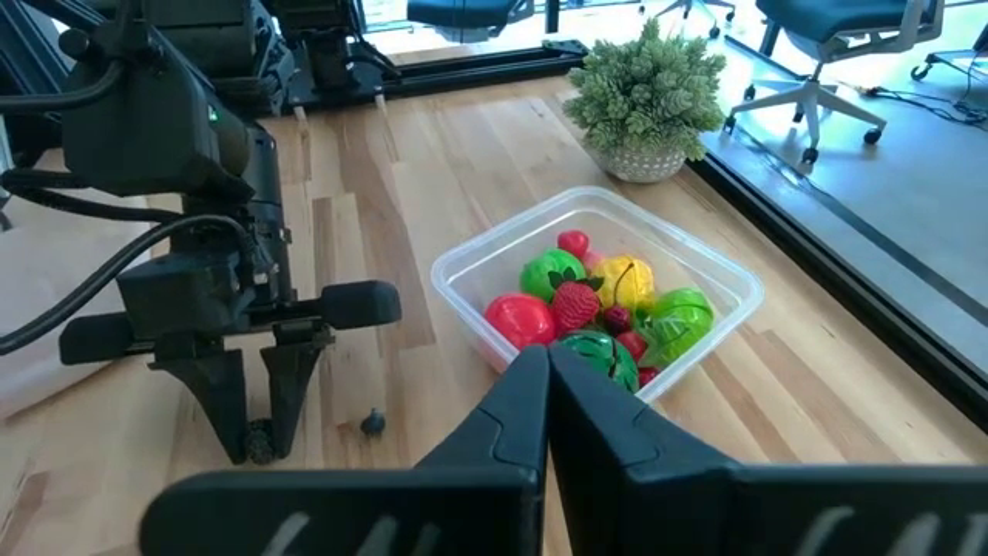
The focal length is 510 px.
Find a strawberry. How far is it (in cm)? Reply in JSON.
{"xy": [575, 308], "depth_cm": 34.9}
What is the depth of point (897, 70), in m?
3.12
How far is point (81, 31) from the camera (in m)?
0.21
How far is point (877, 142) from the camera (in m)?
2.51
